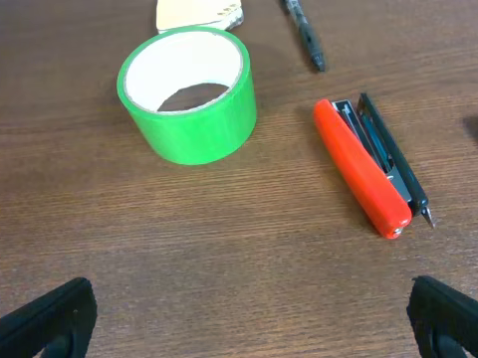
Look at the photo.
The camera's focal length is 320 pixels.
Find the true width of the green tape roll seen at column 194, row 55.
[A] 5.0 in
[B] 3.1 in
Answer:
B
